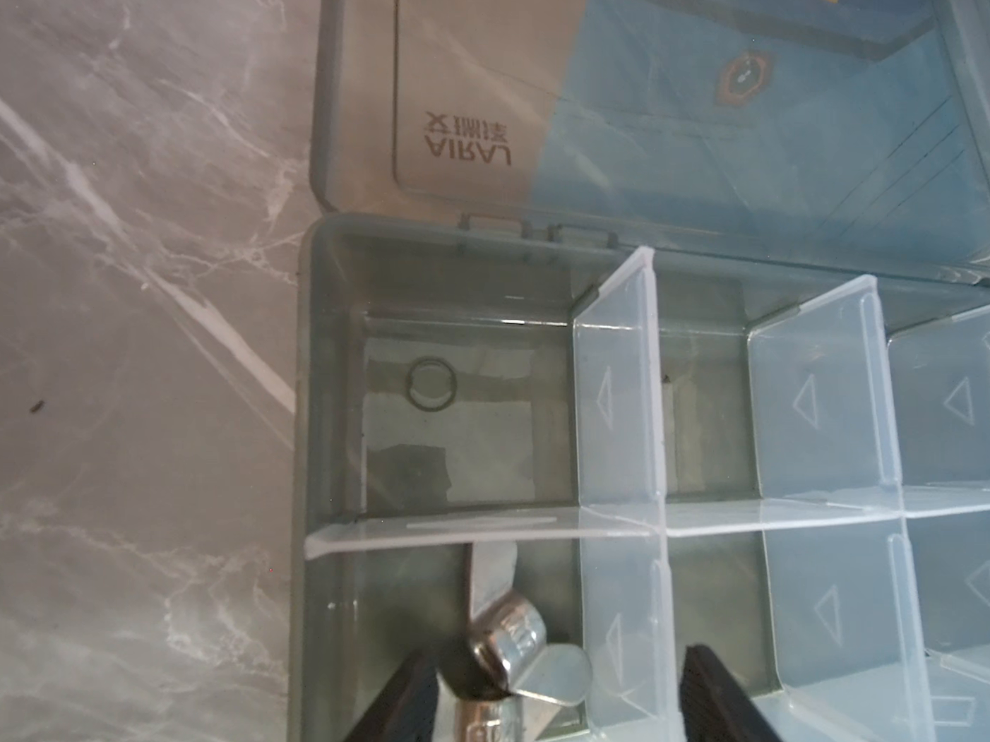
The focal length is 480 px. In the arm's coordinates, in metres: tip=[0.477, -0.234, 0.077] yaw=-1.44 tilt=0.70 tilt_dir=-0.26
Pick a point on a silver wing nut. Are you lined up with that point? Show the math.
Silver wing nut: pixel (486, 738)
Spot straight below the gripper: (518, 632)
Offset right in the image ≈ -0.007 m
Offset up in the image ≈ -0.023 m
Image right, in the arm's axes = (cos(yaw), sin(yaw)) = (cos(-1.44), sin(-1.44)) = (0.130, -0.991)
Image up, in the arm's axes = (-sin(yaw), cos(yaw)) = (0.991, 0.130)
Move = offset right * image right + offset up * image up = -0.007 * (0.130, -0.991) + (-0.023) * (0.991, 0.130) = (-0.024, 0.004) m
New position = tip + move = (0.477, -0.234) + (-0.024, 0.004) = (0.453, -0.230) m
Distance to move = sqrt((-0.024)^2 + 0.004^2) = 0.024 m
Lined up (within 0.02 m)? 0.024 >= 0.02, so no
